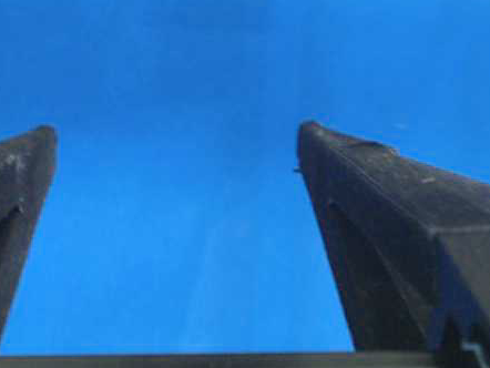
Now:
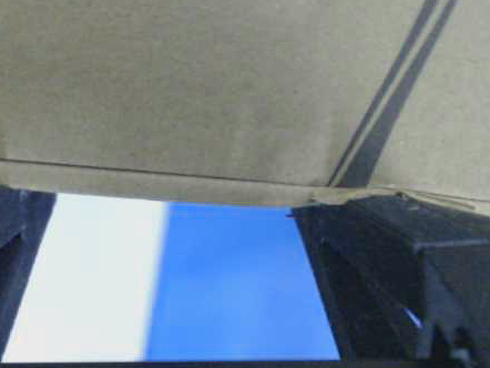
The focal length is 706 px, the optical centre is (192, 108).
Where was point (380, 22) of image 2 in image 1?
out of view
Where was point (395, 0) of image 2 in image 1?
out of view
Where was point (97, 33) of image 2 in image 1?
out of view
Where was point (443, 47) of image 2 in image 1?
out of view
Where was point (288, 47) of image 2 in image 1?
out of view
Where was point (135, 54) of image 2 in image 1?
out of view
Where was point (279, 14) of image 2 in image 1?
out of view
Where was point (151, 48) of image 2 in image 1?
out of view
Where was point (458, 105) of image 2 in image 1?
out of view
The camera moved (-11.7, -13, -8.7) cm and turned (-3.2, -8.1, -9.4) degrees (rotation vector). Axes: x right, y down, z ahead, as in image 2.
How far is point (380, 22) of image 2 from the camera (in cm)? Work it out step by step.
Same point in image 1: out of view, so can't triangulate
Estimated depth ≈ 12.0 cm
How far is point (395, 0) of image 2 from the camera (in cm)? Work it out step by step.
Same point in image 1: out of view, so can't triangulate
Estimated depth ≈ 11.8 cm
